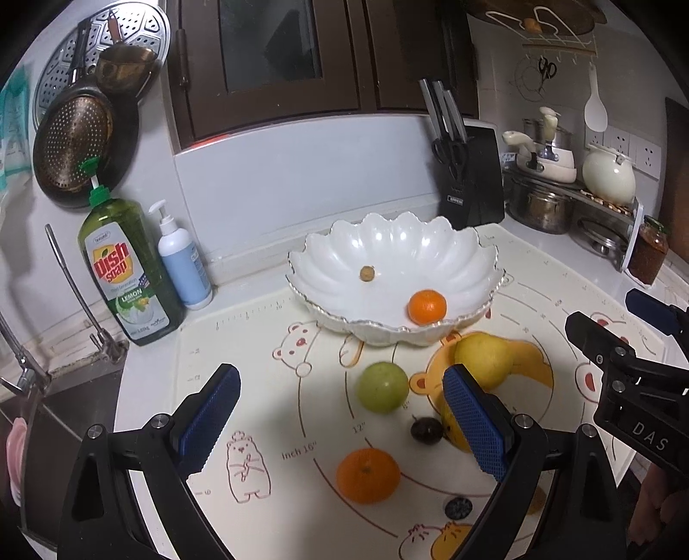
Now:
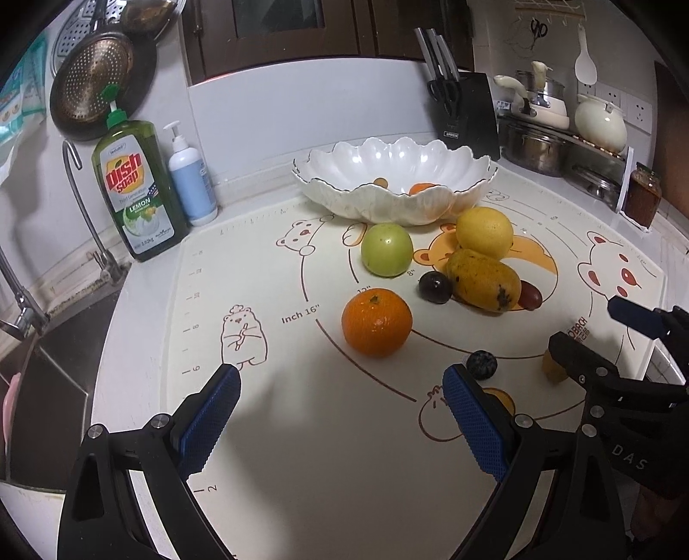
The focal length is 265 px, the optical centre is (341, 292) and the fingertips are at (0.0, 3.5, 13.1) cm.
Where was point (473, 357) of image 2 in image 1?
[451, 504]
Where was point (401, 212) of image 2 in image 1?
[399, 338]
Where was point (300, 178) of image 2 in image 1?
[294, 290]
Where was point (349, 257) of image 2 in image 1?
[346, 383]
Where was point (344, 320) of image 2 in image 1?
[338, 476]
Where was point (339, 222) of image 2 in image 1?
[336, 330]
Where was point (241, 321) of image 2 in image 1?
[244, 451]
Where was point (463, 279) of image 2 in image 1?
[453, 429]
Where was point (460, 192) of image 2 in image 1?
[463, 314]
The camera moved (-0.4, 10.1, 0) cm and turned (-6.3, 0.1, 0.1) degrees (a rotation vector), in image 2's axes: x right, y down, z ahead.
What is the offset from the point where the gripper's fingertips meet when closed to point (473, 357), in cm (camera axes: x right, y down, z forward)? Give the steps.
Match in image 1: (451, 504)
Lens distortion: too large to triangulate
Depth by eye ≈ 15.6 cm
Right of the camera ≈ 8.7 cm
Down from the camera ≈ 4.2 cm
Offset = (right, down, depth) - fingertips = (8.7, 4.2, 15.6) - (0.0, 3.5, 13.1) = (8.7, 0.7, 2.5) cm
Between the fingers? no
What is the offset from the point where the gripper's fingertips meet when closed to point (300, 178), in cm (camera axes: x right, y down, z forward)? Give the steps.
Match in image 1: (294, 290)
Lens distortion: too large to triangulate
Depth by eye ≈ 29.2 cm
Right of the camera ≈ -4.9 cm
Down from the camera ≈ -13.6 cm
Offset = (right, down, depth) - fingertips = (-4.9, -13.6, 29.2) - (0.0, 3.5, 13.1) = (-4.9, -17.1, 16.1) cm
Between the fingers? no
